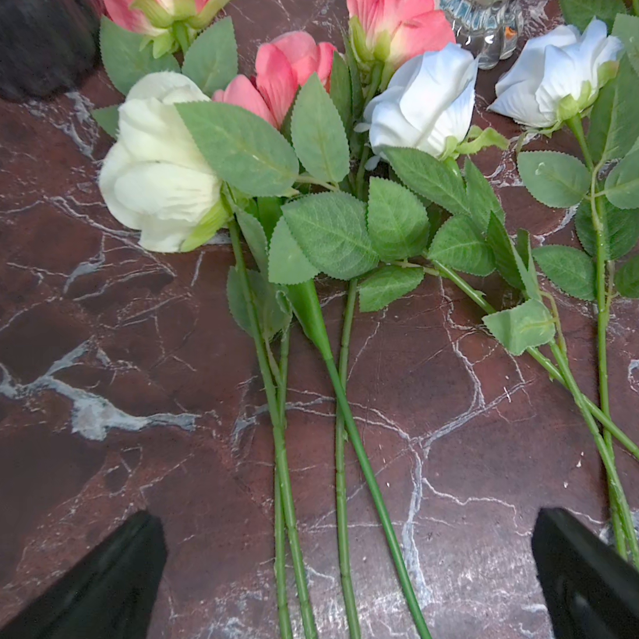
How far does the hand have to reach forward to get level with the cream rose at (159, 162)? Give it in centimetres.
roughly 13.5 cm
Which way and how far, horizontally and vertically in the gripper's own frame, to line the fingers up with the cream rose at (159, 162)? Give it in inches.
left by 3.6 in; up by 2.3 in
